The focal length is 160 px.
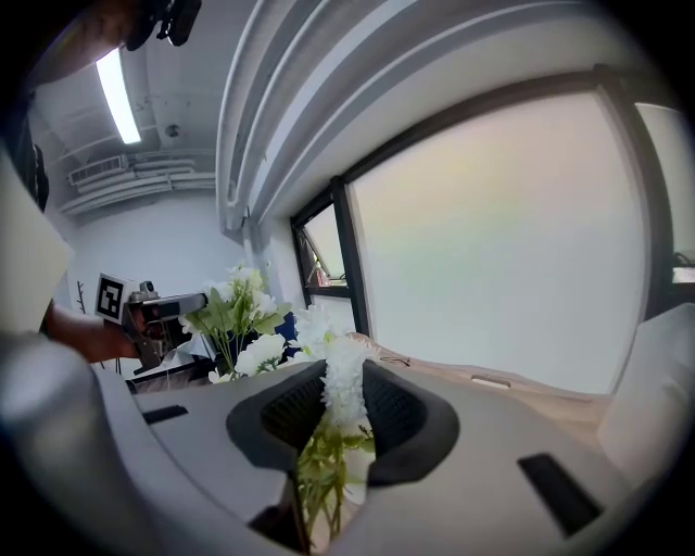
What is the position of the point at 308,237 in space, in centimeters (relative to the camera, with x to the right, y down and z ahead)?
(-42.6, -45.1, 175.3)

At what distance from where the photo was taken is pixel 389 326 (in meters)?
1.152

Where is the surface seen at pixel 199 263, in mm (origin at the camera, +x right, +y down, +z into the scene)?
(-2002, -199, 1764)

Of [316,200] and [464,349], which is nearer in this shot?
[464,349]

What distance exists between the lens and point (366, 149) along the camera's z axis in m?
0.786

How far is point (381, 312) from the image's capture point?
1178 mm

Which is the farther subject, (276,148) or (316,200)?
(316,200)

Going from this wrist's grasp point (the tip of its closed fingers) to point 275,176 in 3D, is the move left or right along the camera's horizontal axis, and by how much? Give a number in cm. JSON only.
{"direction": "left", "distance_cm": 57.4}

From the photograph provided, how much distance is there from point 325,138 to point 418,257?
82.7 cm

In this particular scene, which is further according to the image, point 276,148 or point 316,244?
point 316,244

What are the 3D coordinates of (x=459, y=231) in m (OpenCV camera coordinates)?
(0.528, -0.217, 0.668)

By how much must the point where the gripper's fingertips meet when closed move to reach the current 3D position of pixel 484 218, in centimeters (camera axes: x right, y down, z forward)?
(60.3, -31.1, 46.0)

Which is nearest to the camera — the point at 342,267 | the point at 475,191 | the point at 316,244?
the point at 475,191

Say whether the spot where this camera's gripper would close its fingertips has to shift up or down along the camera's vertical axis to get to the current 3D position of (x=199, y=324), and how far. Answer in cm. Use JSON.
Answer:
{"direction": "down", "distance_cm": 2.5}

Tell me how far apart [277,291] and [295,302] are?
255mm

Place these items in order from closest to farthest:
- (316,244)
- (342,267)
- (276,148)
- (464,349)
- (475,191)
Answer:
(475,191), (464,349), (276,148), (342,267), (316,244)

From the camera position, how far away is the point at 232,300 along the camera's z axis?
22.3 centimetres

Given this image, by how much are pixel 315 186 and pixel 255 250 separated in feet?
4.509

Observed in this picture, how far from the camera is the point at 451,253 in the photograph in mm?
725

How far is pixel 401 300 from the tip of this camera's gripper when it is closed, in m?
0.986

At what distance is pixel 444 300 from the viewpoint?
802 mm

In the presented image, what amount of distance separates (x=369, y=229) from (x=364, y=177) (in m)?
0.359

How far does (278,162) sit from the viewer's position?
3.201 ft

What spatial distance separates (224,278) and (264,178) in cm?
154.3

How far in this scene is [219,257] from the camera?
1.912 metres

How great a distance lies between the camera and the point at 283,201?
1271 millimetres

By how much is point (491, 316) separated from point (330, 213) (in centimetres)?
132.5
